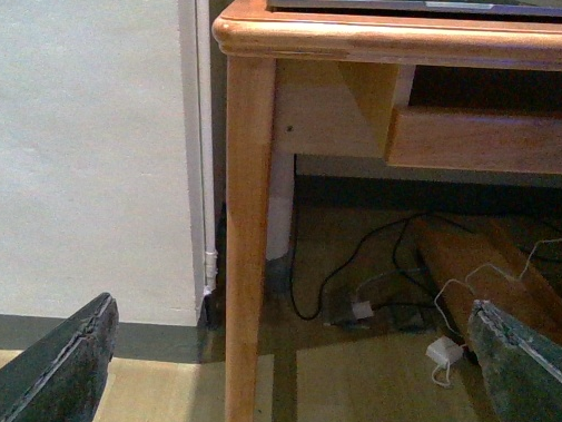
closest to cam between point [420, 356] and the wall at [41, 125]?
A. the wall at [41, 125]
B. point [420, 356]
A
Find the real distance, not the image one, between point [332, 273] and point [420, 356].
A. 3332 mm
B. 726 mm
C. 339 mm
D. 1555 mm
C
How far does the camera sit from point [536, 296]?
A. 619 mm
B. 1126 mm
B
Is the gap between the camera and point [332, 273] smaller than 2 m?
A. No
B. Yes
B
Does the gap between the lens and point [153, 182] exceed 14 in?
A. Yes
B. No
A
